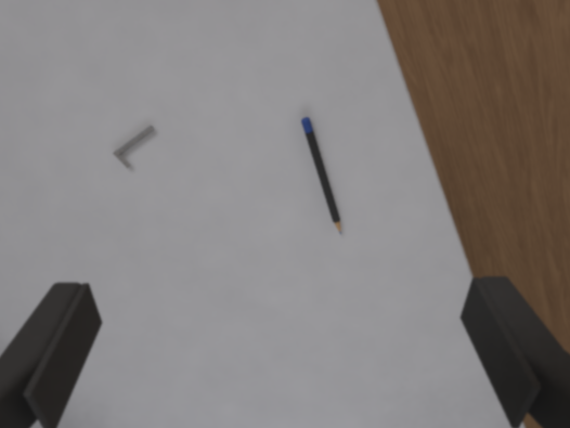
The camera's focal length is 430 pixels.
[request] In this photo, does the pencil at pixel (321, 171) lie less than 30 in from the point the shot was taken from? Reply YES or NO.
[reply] YES
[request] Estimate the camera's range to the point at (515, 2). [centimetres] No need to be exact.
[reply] 111 cm
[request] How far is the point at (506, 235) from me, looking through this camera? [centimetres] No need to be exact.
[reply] 149 cm
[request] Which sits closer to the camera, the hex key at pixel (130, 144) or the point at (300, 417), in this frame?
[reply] the hex key at pixel (130, 144)
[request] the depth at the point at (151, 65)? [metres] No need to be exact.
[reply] 0.32 m
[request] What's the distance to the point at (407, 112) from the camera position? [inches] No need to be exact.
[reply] 14 in
